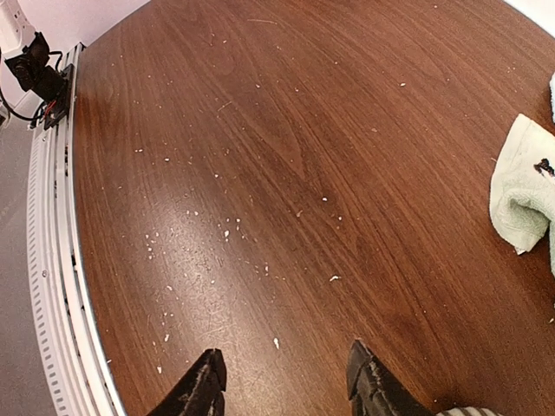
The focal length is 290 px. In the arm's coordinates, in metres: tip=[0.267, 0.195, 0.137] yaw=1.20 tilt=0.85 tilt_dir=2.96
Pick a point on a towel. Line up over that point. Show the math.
Towel: at (523, 179)
Spot straight below the gripper: (322, 344)
Gap right in the picture ≈ 0.172 m
Gap up in the picture ≈ 0.100 m
Picture right, in the arm's axes = (cos(yaw), sin(yaw)) = (cos(1.20), sin(1.20)) = (0.362, 0.932)
Picture up, in the arm's axes = (-sin(yaw), cos(yaw)) = (-0.932, 0.362)
Move = gap right * picture right + gap up * picture up = 0.172 * (0.362, 0.932) + 0.100 * (-0.932, 0.362) = (-0.031, 0.197) m
New position = tip + move = (0.267, 0.195) + (-0.031, 0.197) = (0.236, 0.392) m
Length of the move = sqrt((-0.031)^2 + 0.197^2) = 0.199 m
Already lined up (within 0.02 m)? 0.199 >= 0.02, so no
